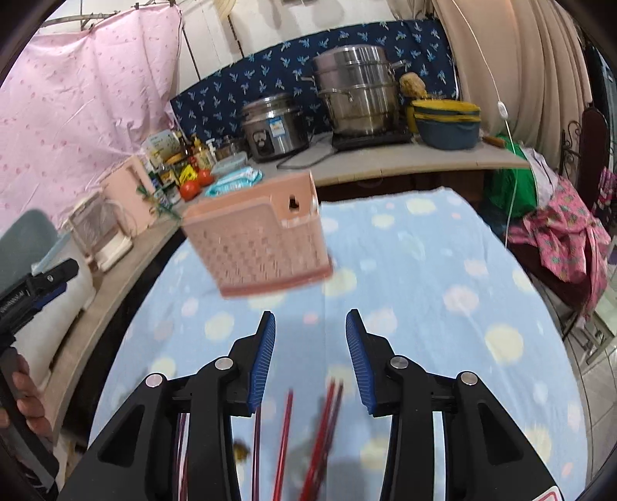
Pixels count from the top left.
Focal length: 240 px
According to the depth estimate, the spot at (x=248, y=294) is 357 millimeters from the camera.
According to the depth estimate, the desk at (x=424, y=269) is 309 millimeters from the camera.
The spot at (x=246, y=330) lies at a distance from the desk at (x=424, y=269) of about 258 millimeters.
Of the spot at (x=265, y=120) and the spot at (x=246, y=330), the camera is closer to the spot at (x=246, y=330).
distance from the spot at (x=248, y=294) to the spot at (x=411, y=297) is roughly 236 millimeters
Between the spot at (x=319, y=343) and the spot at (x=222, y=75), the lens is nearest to the spot at (x=319, y=343).
